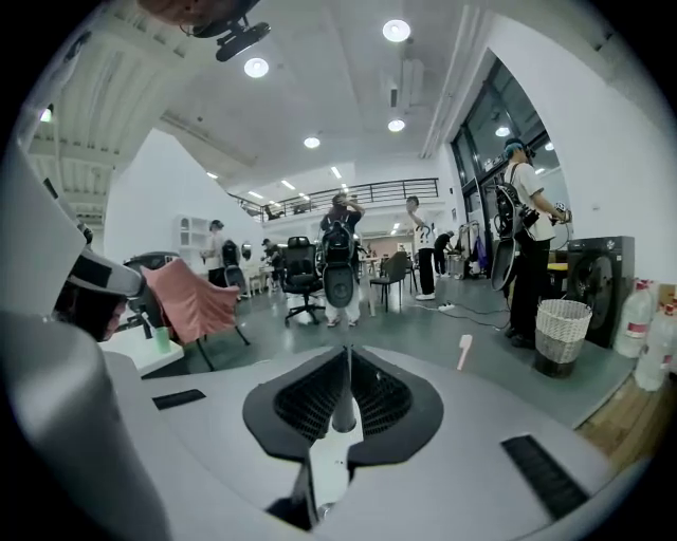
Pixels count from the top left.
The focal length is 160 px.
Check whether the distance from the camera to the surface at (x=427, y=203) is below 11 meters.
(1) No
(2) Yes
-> 2
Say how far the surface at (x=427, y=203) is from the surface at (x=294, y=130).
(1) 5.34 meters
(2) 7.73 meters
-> 1
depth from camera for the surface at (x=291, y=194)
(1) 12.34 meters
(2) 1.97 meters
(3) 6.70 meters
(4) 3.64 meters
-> 3
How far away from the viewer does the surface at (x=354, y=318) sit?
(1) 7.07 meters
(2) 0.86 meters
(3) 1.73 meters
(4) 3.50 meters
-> 3
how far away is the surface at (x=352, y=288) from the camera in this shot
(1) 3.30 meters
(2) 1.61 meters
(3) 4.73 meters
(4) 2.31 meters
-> 2
